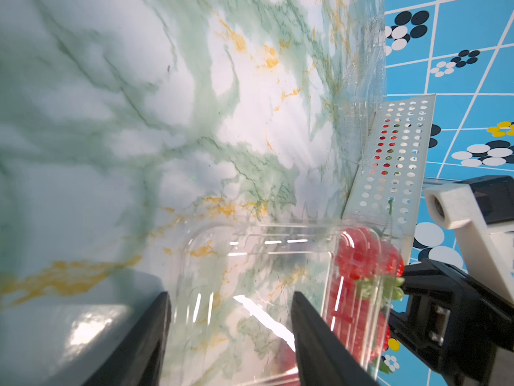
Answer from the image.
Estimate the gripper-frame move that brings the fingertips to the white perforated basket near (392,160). 260 millimetres to the right, 38 millimetres down, 254 millimetres forward
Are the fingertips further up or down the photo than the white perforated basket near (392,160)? Down
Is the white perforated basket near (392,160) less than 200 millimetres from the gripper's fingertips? No
